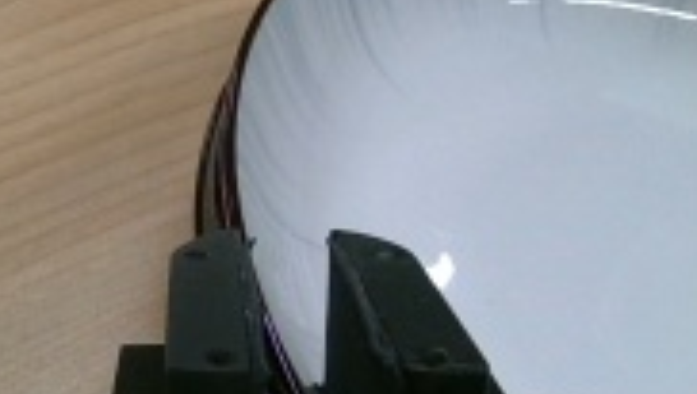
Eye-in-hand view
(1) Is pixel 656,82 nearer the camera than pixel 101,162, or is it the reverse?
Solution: pixel 101,162
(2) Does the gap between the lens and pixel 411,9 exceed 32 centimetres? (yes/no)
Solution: no
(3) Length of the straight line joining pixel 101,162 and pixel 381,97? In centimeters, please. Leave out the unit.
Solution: 5.9
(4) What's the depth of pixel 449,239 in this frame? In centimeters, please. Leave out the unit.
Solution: 17.3
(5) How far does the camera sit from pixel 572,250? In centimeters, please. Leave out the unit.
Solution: 18.5
